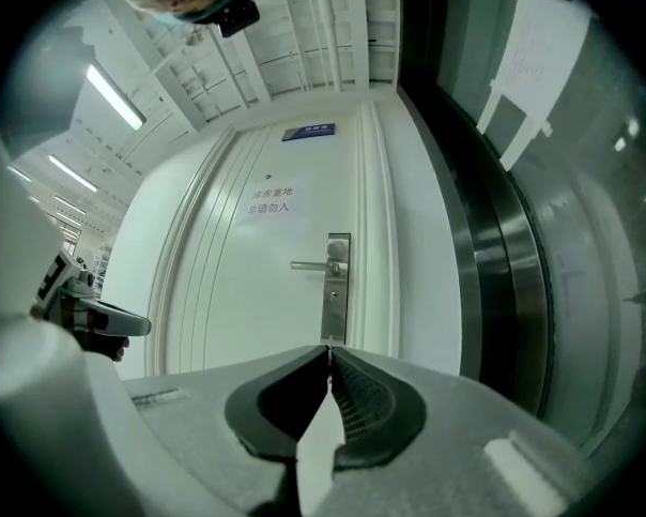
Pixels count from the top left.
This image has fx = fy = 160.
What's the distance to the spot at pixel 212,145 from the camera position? ~928mm
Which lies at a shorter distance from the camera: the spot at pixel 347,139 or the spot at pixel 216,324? the spot at pixel 216,324
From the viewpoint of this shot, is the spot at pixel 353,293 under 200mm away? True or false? false
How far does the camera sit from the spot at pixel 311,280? ~486mm
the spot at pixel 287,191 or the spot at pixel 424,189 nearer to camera the spot at pixel 424,189
